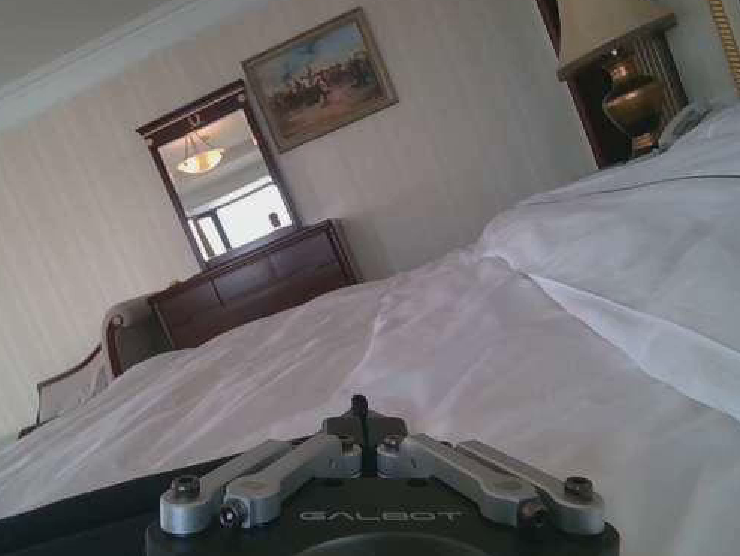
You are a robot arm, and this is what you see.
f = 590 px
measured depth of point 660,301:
0.39 metres.
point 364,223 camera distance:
3.69 metres.
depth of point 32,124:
3.69 metres.
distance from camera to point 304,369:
0.78 metres.
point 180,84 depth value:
3.64 metres.
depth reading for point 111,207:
3.73 metres.
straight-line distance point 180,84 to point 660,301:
3.74 metres.
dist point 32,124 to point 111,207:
0.75 metres.
